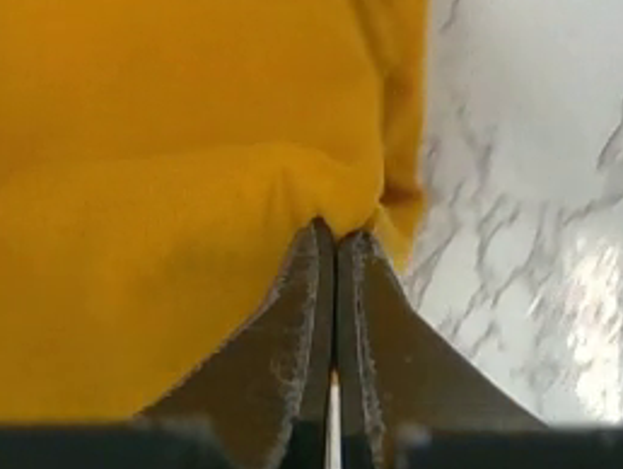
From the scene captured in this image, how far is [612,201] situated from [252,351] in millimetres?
201

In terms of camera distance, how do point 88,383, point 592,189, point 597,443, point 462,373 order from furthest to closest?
point 592,189 > point 88,383 > point 462,373 > point 597,443

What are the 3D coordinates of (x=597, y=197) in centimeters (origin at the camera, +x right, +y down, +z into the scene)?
(8.4, -1.1, 27.6)

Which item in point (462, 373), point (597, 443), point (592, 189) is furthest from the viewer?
point (592, 189)

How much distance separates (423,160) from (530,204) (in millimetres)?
34

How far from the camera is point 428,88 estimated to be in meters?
0.281

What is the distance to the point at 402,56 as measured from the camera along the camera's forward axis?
267mm

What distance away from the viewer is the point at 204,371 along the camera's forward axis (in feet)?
0.309

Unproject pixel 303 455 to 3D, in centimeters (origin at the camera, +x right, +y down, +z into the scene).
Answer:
(-0.1, 1.6, 7.2)

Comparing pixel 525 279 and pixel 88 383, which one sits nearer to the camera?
pixel 88 383

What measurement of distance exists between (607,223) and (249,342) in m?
0.199

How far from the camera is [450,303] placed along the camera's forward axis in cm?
28.3

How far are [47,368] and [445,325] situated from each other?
150 millimetres

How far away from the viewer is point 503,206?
28.0 centimetres

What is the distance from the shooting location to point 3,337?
16.0cm

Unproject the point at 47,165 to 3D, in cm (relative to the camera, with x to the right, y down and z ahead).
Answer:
(-4.7, -1.2, 16.9)

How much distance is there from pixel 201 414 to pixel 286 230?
7.2 centimetres

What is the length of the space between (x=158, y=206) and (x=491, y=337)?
0.150 metres

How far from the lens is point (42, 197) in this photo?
0.544 ft

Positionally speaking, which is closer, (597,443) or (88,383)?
(597,443)

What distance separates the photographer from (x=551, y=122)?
27.6 cm

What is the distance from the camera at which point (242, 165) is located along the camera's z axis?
0.156 m
